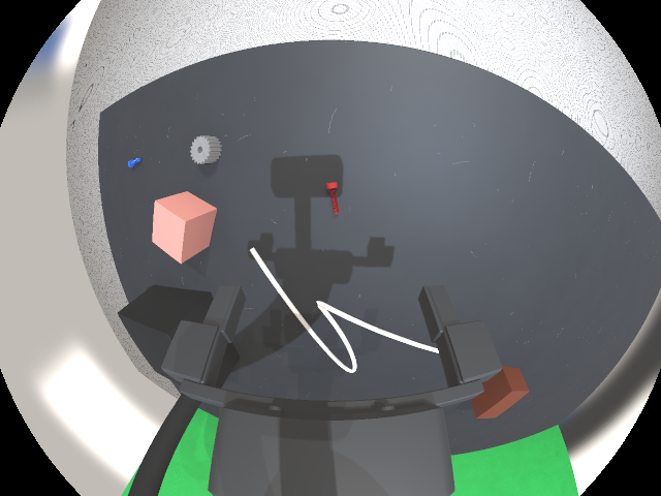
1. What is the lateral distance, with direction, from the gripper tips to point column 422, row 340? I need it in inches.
Around 4.5 inches right.
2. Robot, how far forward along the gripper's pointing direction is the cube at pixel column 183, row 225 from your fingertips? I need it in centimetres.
About 8.2 centimetres along the axis.
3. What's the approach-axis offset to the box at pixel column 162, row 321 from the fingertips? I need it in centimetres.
3.7 centimetres or so.
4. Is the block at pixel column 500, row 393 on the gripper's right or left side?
Right, no doubt.
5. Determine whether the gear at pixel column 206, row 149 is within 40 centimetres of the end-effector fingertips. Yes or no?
yes
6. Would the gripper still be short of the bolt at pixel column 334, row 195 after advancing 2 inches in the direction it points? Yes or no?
yes
